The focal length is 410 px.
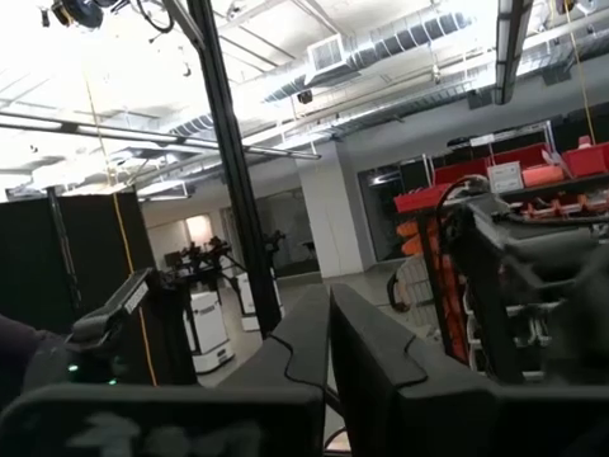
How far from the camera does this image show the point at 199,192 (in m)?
5.02

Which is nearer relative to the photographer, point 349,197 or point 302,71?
point 302,71

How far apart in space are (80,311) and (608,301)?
253.6 cm

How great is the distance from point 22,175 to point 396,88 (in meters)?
4.42

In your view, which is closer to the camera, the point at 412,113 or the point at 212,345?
the point at 212,345

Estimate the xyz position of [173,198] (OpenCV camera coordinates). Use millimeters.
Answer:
(-1637, -371, 5022)

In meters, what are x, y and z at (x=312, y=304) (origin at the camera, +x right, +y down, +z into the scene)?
(0.002, 0.016, 0.090)

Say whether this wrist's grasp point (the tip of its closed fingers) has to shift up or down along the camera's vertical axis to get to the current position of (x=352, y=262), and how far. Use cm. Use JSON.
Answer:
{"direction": "down", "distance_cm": 41.1}

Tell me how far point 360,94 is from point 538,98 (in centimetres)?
193.4

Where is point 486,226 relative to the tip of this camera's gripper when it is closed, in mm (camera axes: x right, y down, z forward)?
(211, -21, 388)

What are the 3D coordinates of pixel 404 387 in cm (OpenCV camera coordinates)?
(1.4, 2.2, 5.8)

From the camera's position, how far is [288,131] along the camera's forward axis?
5.20 metres

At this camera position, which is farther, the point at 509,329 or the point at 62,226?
the point at 62,226

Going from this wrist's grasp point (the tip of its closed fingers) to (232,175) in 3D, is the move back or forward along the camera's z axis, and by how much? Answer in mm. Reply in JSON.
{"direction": "forward", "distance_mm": 627}

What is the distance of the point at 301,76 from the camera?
411.7cm

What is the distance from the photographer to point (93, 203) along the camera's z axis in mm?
2418

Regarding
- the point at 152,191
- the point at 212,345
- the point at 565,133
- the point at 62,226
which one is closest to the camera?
the point at 62,226

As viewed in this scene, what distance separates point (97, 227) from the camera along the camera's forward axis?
2.42 metres

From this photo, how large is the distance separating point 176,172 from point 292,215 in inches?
61.32

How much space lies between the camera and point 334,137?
5392mm

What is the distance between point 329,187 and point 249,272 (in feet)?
15.33

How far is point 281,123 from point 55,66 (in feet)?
8.42

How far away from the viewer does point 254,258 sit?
73.8cm

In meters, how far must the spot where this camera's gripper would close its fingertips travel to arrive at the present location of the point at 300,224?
5.23

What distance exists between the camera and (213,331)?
3.71 metres

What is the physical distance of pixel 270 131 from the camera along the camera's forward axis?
16.938 feet

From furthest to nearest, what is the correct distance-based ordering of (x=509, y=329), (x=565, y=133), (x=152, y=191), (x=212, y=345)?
(x=152, y=191), (x=565, y=133), (x=212, y=345), (x=509, y=329)
